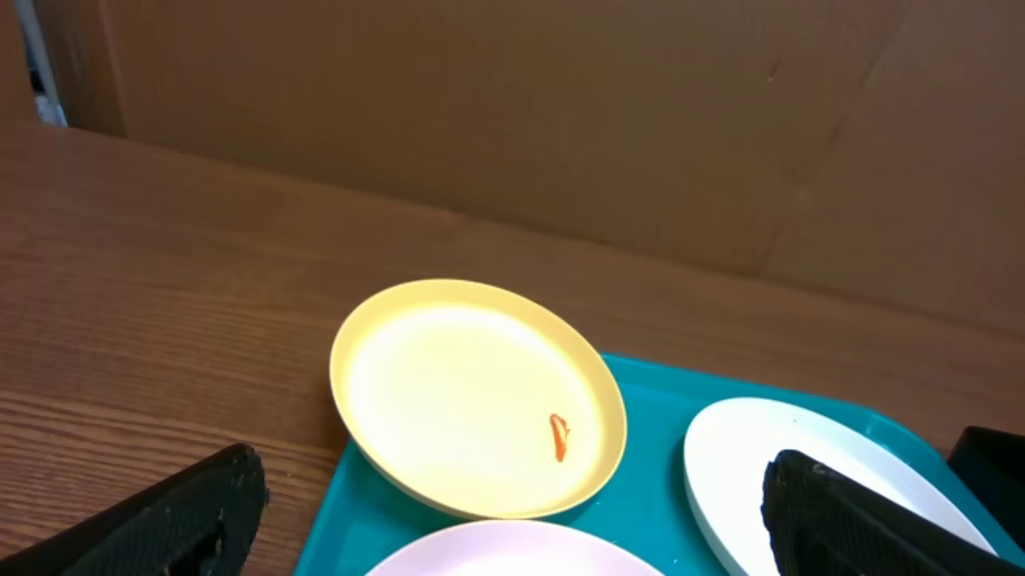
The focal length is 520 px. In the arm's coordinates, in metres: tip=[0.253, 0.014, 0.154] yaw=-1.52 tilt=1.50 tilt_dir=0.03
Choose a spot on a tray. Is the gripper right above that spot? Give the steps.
Tray: at (372, 519)
Going straight down, the gripper lands: below the image
Gap right in the image ≈ -0.033 m
Gap up in the image ≈ 0.100 m
Image right, in the arm's axes = (cos(yaw), sin(yaw)) = (cos(-1.52), sin(-1.52)) = (0.051, -0.999)
Image up, in the arm's axes = (-sin(yaw), cos(yaw)) = (0.999, 0.051)
Move = gap right × image right + gap up × image up = -0.033 × (0.051, -0.999) + 0.100 × (0.999, 0.051) = (0.098, 0.038) m
Goal = tip + move = (0.253, 0.014) + (0.098, 0.038) = (0.351, 0.052) m
Distance to move = √(0.098² + 0.038²) = 0.105 m
Lined up (within 0.02 m)? 0.105 ≥ 0.02, so no
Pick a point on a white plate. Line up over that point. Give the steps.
White plate: at (745, 429)
Going straight down, the gripper lands: below the image
Gap right in the image ≈ 0.202 m
Gap up in the image ≈ 0.200 m
Image right, in the arm's axes = (cos(yaw), sin(yaw)) = (cos(-1.52), sin(-1.52)) = (0.051, -0.999)
Image up, in the arm's axes = (-sin(yaw), cos(yaw)) = (0.999, 0.051)
Move = gap right × image right + gap up × image up = 0.202 × (0.051, -0.999) + 0.200 × (0.999, 0.051) = (0.210, -0.192) m
Goal = tip + move = (0.253, 0.014) + (0.210, -0.192) = (0.463, -0.178) m
Distance to move = √(0.210² + (-0.192)²) = 0.285 m
Lined up to begin with (within 0.02 m)? 0.285 ≥ 0.02, so no
